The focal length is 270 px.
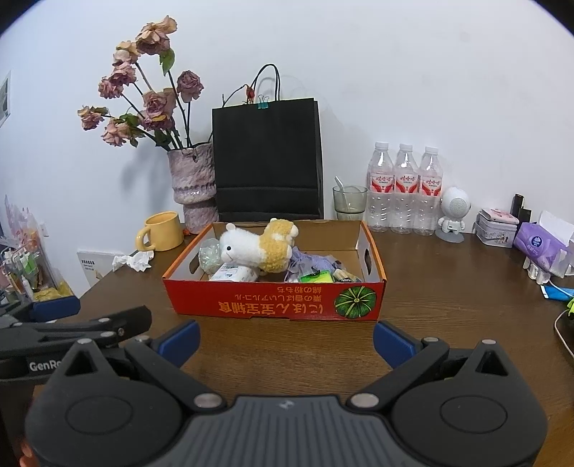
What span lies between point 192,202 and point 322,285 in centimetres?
45.8

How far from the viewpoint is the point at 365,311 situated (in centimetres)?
36.6

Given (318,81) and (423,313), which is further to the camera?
(318,81)

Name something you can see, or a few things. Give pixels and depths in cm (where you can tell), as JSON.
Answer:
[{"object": "white-and-yellow plush alpaca", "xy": [258, 246], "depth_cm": 41.9}, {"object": "red cardboard box", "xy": [272, 305], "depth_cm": 37.5}, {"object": "purple tissue pack", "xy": [537, 248]}, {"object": "crumpled white tissue", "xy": [134, 259], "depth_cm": 56.6}]

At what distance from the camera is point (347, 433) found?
0.045 meters

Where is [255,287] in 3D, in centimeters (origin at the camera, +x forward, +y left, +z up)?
(36.0, 4.5, -3.9)

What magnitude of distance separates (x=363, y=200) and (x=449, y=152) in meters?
0.274

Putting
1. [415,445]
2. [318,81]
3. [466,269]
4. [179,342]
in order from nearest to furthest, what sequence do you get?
[415,445] < [179,342] < [466,269] < [318,81]

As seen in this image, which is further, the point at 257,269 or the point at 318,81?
the point at 318,81

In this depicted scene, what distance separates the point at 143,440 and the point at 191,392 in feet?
0.068

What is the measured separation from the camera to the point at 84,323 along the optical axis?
112 mm

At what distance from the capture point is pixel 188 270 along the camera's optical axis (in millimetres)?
458

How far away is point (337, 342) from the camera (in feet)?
1.134

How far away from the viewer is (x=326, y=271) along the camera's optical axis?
1.370 feet

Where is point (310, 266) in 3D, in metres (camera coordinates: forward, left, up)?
(0.419, -0.035, -0.012)

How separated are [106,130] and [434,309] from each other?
30.31 inches

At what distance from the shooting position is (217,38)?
523mm

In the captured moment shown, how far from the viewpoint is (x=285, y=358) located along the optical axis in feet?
1.069
